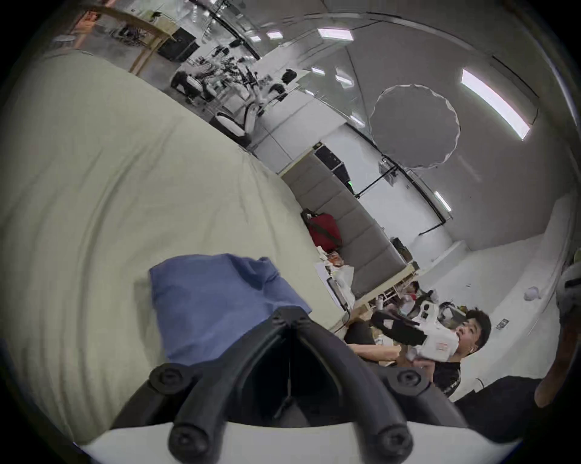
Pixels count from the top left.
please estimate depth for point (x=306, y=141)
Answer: 2.80 m
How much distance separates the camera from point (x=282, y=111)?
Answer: 3.20 m
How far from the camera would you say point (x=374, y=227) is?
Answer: 0.96 m
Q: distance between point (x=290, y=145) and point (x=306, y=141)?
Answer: 0.34 m
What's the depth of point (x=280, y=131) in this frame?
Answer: 3.17 m
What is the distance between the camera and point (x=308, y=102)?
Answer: 2.81 m
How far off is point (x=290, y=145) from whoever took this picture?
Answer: 2.99 m
